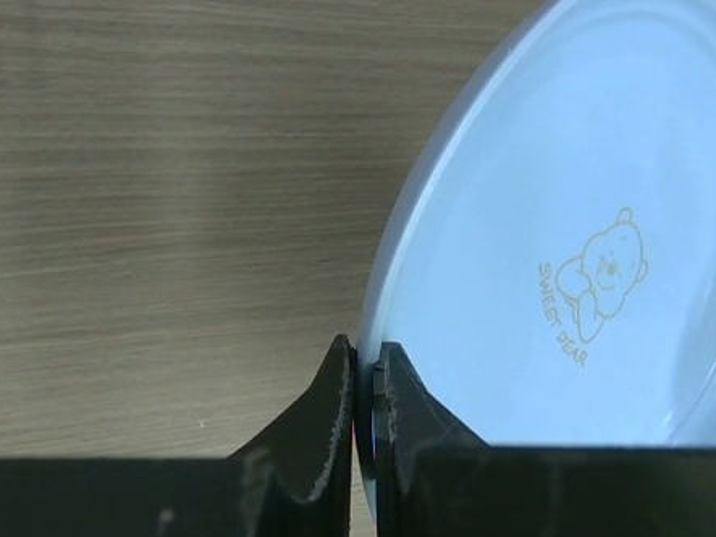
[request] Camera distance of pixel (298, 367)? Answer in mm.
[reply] 359
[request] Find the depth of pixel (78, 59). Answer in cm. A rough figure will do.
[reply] 33
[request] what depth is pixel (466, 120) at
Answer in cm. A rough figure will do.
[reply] 12
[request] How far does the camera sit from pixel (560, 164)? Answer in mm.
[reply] 168
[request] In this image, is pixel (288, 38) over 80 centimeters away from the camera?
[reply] no
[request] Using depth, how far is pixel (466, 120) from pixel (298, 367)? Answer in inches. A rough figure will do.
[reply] 10
